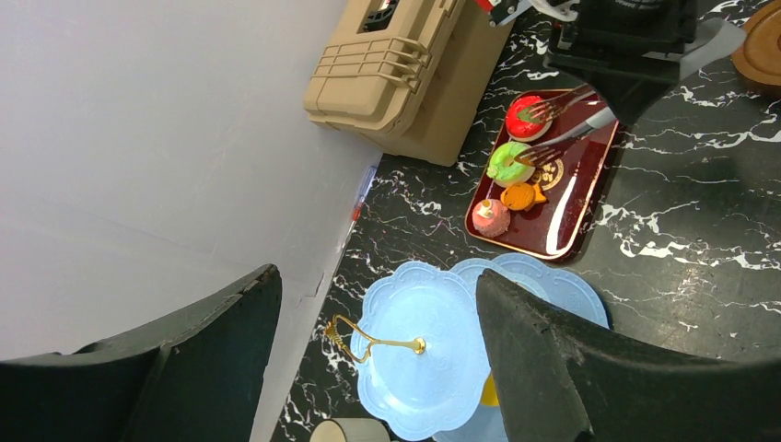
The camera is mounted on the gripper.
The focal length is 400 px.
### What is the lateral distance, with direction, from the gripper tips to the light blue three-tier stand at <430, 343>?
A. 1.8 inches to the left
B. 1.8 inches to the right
B. 1.8 inches to the right

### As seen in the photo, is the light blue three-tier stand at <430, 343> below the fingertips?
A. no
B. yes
B. yes

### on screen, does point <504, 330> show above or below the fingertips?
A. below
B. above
A. below

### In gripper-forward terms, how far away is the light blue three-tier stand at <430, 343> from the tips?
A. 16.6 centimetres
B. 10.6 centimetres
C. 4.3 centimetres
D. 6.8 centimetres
D. 6.8 centimetres

